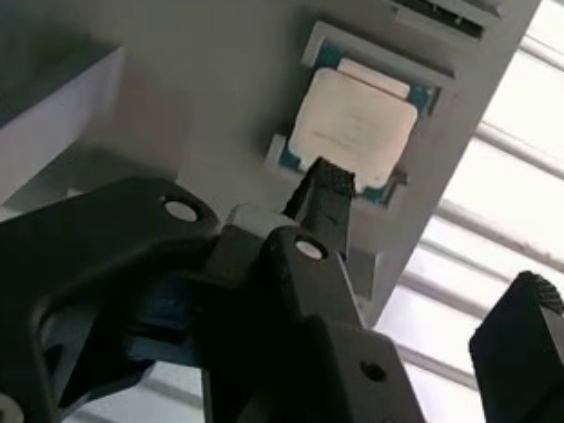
### Depth of the spot at (323, 117) from the viewer, in mm? No need to be exact. Write numbers in words.
two hundred eighty-five millimetres

### Is the spot at (180, 68) located more distant from the camera compared to the spot at (358, 363)?
yep

### Camera distance of the spot at (354, 4), in mm? No need to be exact. Write numbers in words.
two hundred seventy-eight millimetres

### Along the viewing direction, how far away is the spot at (184, 24), in mm? No need to be exact. Write numbers in words.
two hundred ninety-three millimetres

### Give me the depth of the spot at (535, 196). Answer in mm. No need to be exact. Write numbers in words.
three hundred six millimetres

### depth of the spot at (256, 126)
Answer in mm. No need to be exact. Write numbers in words.
three hundred six millimetres

